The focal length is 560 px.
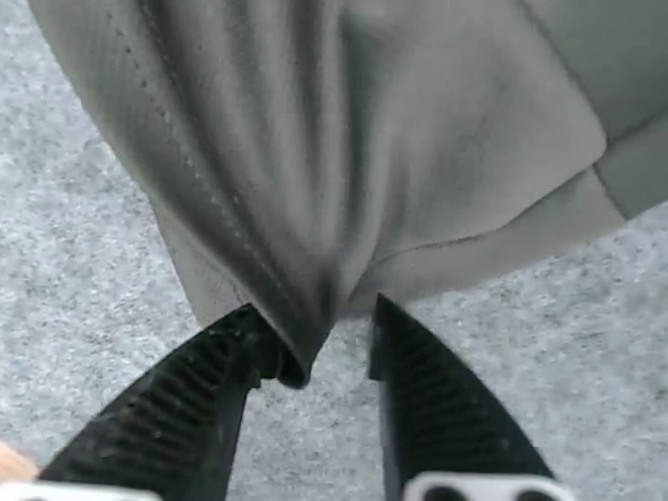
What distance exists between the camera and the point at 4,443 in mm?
169

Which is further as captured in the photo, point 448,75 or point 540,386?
point 540,386

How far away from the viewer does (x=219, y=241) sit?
0.428 ft

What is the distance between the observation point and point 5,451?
170mm

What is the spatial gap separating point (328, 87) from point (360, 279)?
0.155ft

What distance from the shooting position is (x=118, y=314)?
14.9cm

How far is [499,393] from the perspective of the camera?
0.541 feet

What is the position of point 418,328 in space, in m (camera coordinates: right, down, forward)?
(0.018, 0.017, 0.123)

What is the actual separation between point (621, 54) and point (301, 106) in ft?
0.233

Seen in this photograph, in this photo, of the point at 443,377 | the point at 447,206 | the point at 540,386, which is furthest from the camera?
the point at 540,386

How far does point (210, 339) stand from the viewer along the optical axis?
116 millimetres

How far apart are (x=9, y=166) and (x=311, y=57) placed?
77 millimetres

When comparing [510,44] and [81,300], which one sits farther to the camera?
[81,300]

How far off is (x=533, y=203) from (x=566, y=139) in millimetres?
16

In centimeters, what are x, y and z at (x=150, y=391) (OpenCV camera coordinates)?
(-3.3, 2.5, 9.9)

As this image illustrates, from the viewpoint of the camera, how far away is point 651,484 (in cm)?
18.3

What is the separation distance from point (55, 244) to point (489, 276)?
0.366ft

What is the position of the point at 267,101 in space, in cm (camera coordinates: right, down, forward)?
(-1.5, -3.3, 12.2)

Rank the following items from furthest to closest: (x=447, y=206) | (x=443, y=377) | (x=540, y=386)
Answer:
(x=540, y=386) → (x=447, y=206) → (x=443, y=377)

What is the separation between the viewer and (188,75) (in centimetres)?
11.9

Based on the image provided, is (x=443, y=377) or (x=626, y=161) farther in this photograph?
(x=626, y=161)

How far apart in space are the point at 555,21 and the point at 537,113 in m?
0.019

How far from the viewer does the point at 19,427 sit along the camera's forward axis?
166 mm
